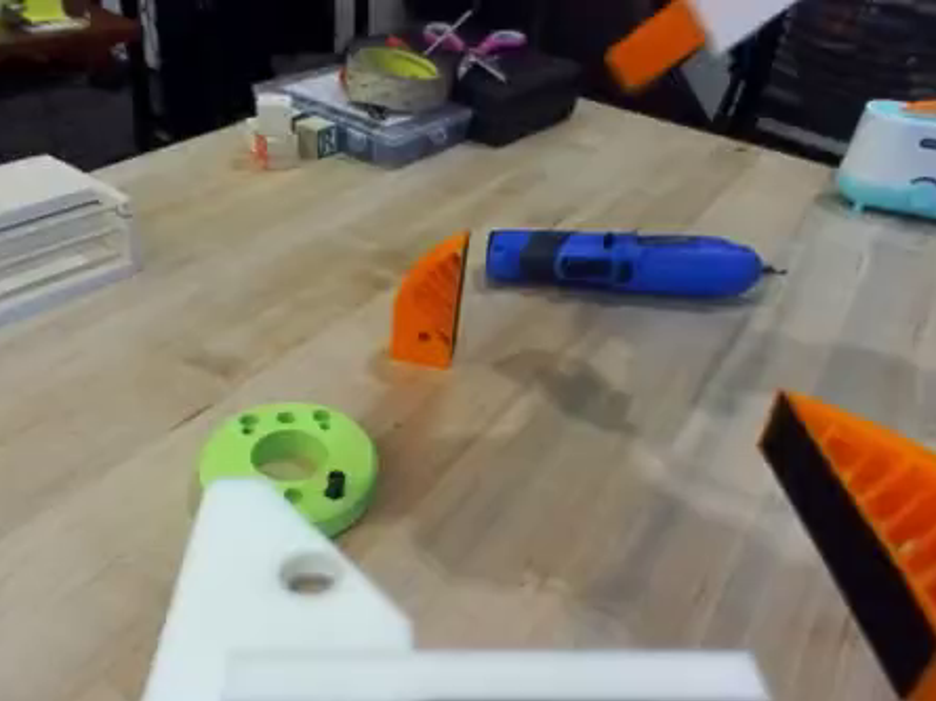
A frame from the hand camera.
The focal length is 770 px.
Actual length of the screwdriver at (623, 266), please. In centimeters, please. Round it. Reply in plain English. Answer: That's around 22 centimetres.
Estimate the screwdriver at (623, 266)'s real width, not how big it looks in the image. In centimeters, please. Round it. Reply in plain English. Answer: Something like 4 centimetres.
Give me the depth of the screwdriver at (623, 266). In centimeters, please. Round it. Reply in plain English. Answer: 55 centimetres, roughly.
